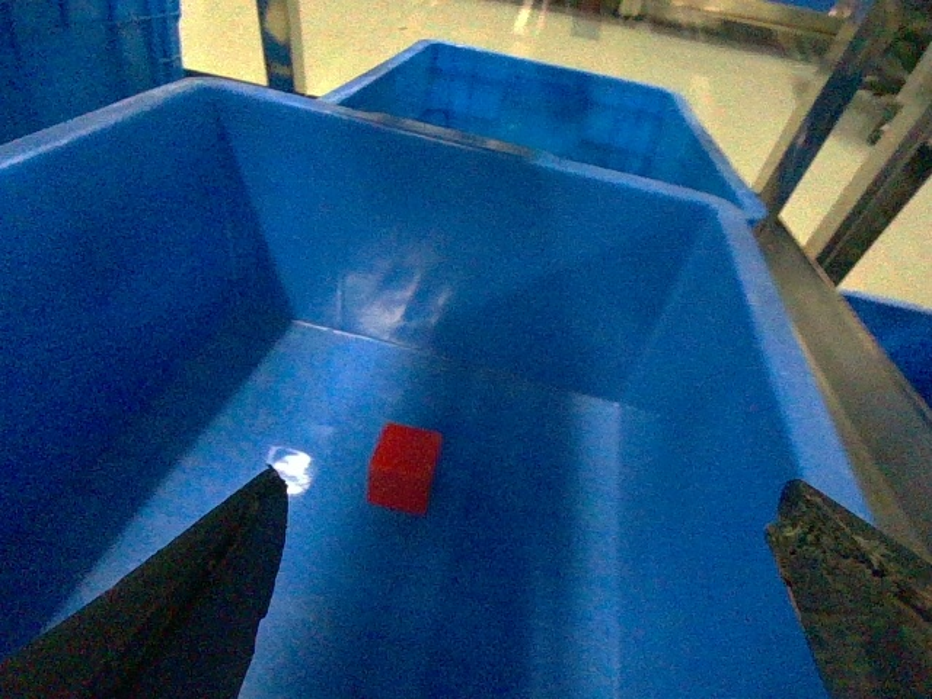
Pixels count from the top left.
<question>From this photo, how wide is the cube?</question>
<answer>0.035 m</answer>
